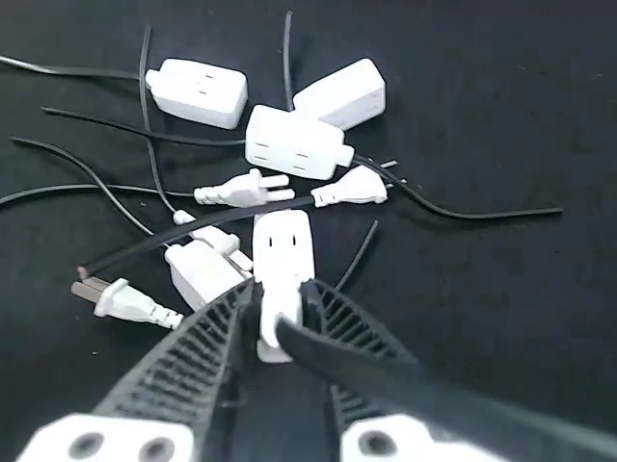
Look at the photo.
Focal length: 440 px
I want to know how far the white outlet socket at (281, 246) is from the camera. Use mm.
215 millimetres.

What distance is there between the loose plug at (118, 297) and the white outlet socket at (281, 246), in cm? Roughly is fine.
8 centimetres.

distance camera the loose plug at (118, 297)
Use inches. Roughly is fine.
8 inches.

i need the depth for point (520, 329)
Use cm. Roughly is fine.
23 centimetres.

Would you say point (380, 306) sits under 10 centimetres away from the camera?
Nope.

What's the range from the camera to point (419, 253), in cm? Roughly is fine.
24 centimetres.

